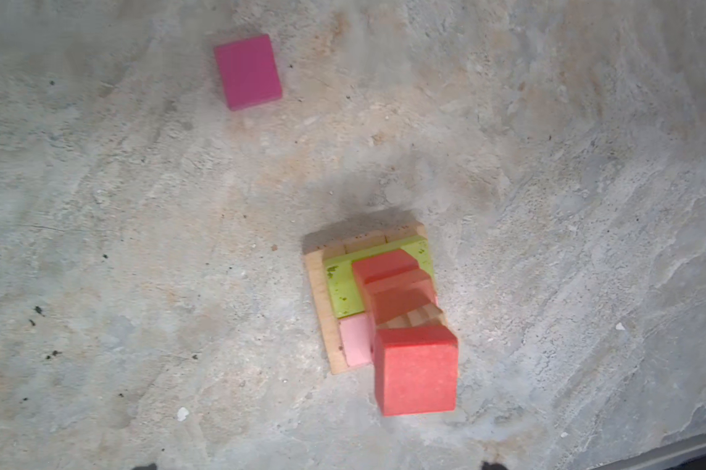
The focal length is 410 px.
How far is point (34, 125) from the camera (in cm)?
22.6
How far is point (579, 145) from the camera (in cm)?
26.4
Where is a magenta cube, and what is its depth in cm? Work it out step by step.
Location: (247, 66)
Opposite edges: (222, 79), (275, 66)
Size in the image = sqrt((275 - 222)^2 + (79 - 66)^2) = 55 px
Real size ≈ 2.9 cm
Distance = focal length * real size / size in the image = 410 * 2.9 / 55 = 21.6 cm
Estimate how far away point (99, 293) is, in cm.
24.7
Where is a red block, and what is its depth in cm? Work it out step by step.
Location: (415, 354)
Opposite edges: (374, 372), (457, 368)
Size in the image = sqrt((457 - 374)^2 + (372 - 368)^2) = 83 px
Real size ≈ 3.3 cm
Distance = focal length * real size / size in the image = 410 * 3.3 / 83 = 16.3 cm
